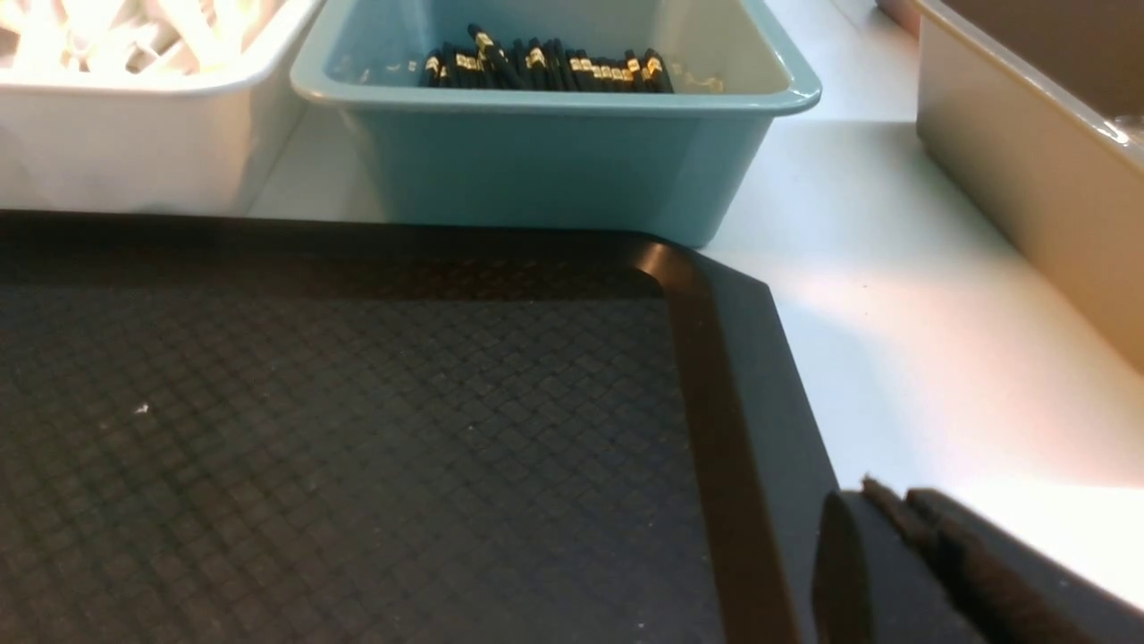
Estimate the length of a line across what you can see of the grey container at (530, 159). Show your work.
True size ≈ 18.9 cm
Opposite edges: (345, 122), (770, 122)
Size in the image = 770 - 345 = 425 px
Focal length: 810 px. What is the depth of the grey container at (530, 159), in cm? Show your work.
Depth = focal length · true size / size in the image = 810 · 18.9 / 425 = 36.0 cm
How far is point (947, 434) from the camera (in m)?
0.34
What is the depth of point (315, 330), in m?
0.34
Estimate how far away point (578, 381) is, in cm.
33.0
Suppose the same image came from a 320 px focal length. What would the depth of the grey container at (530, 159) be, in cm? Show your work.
Depth = focal length · true size / size in the image = 320 · 18.9 / 425 = 14.2 cm
